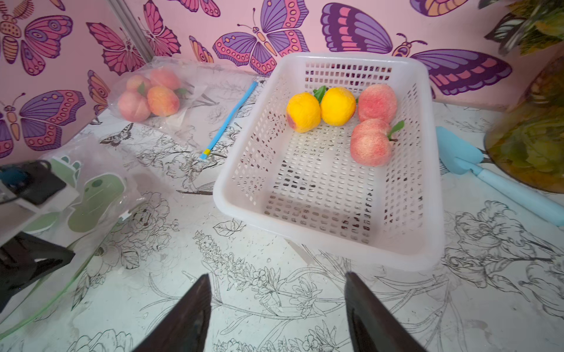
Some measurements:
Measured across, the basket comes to 271 mm.
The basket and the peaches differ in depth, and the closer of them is the basket.
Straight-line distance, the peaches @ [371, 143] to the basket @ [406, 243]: 148 mm.
